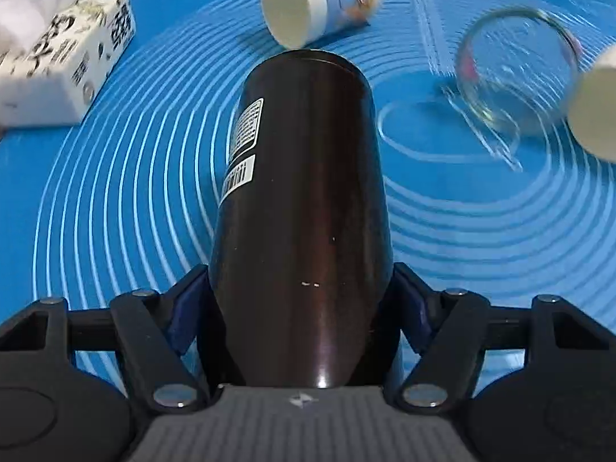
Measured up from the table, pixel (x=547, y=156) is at 0 cm.
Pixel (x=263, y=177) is 8 cm above the table.
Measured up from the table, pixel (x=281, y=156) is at 8 cm.
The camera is 18 cm above the table.
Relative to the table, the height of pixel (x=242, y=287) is 8 cm.
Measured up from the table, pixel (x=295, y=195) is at 8 cm.
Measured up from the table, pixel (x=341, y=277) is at 8 cm.
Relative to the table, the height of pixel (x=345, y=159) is 8 cm.
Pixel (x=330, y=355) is 8 cm above the table.
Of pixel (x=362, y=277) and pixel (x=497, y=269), pixel (x=497, y=269) is lower.
